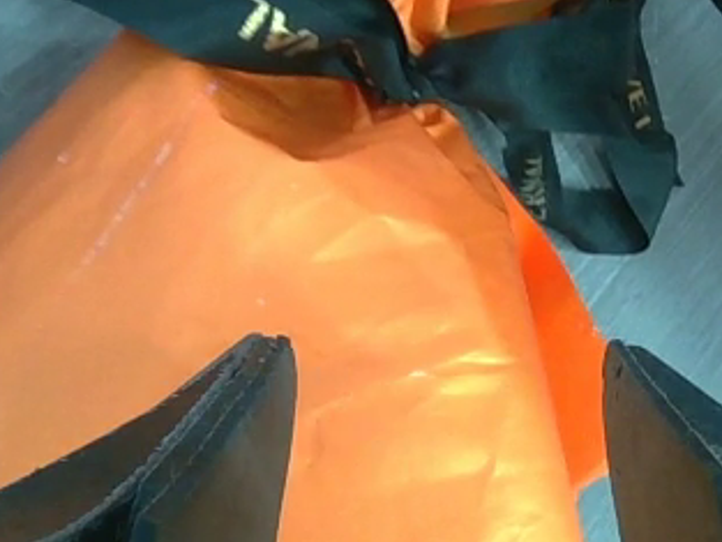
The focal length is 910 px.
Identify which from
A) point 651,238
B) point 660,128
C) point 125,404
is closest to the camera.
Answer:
point 125,404

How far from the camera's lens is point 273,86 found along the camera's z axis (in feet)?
0.691

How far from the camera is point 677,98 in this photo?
35.7 centimetres

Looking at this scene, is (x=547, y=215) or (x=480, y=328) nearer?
(x=480, y=328)

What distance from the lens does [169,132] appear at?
185 millimetres

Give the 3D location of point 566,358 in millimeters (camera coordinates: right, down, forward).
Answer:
(54, 23, 233)

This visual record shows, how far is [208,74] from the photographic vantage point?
19.2 centimetres

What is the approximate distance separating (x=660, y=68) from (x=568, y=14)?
0.374ft

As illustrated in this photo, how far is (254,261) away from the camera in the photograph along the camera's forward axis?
0.588 feet

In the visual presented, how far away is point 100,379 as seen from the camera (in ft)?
0.567

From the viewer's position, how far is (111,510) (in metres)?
0.080

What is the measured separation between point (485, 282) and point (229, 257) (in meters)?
0.055

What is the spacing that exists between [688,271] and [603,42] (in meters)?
0.156

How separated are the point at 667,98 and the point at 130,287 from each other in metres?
0.256

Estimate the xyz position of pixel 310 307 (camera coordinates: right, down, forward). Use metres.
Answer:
(-0.009, 0.007, 0.180)

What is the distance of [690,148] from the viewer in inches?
14.33

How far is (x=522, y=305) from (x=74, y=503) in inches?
5.35

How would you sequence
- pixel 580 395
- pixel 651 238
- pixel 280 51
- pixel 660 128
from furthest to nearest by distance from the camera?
pixel 651 238
pixel 660 128
pixel 580 395
pixel 280 51

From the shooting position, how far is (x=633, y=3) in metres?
0.247

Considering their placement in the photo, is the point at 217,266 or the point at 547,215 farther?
the point at 547,215

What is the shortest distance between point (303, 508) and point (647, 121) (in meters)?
0.192

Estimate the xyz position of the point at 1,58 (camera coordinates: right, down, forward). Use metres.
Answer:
(-0.090, -0.054, 0.238)

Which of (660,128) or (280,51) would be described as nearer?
(280,51)
